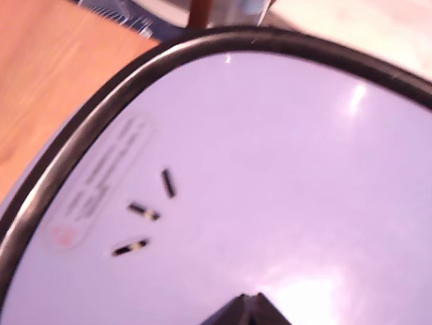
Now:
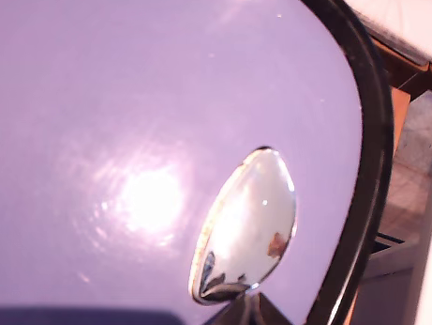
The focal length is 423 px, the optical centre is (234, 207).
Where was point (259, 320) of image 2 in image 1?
on the gripper
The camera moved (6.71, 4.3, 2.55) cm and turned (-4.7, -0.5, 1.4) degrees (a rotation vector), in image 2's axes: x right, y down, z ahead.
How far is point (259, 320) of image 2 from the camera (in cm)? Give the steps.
Match in image 1: it moves with the camera, so can't triangulate
Depth ≈ 11.2 cm
